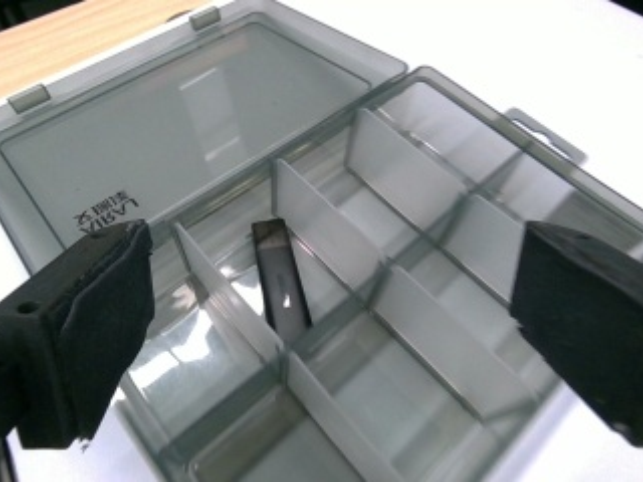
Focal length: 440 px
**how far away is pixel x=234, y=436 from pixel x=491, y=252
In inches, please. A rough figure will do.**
That's roughly 5 inches.

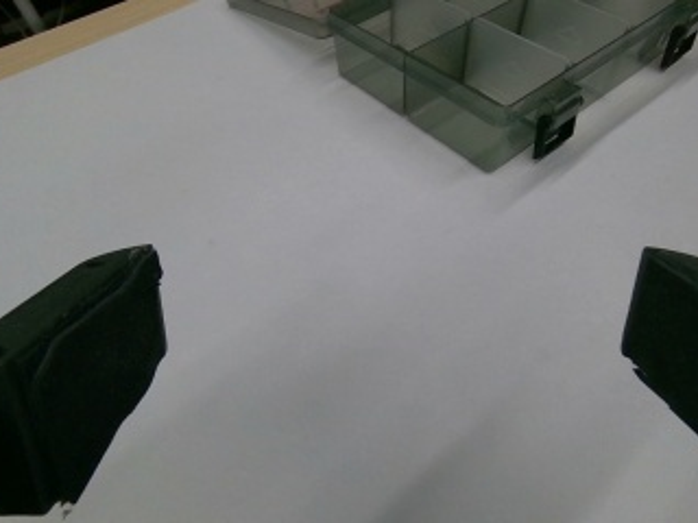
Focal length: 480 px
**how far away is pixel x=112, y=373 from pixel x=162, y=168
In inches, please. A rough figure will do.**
That's roughly 8 inches.

